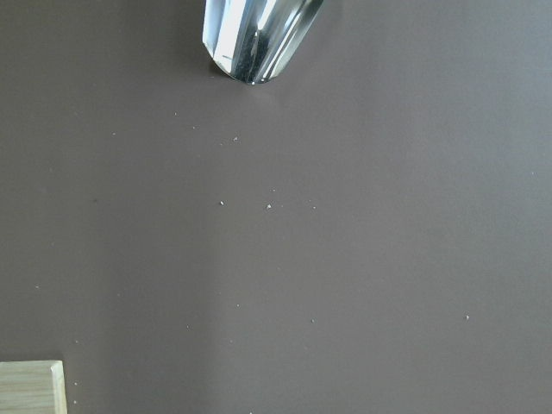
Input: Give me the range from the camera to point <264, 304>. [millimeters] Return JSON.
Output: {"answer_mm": 339}
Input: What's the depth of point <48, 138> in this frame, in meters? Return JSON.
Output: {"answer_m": 0.335}
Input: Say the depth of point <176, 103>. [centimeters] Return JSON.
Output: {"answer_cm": 33.4}
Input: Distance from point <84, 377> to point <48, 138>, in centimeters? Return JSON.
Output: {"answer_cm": 20.6}
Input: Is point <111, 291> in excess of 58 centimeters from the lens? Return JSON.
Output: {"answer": false}
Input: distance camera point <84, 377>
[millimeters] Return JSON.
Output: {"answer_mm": 341}
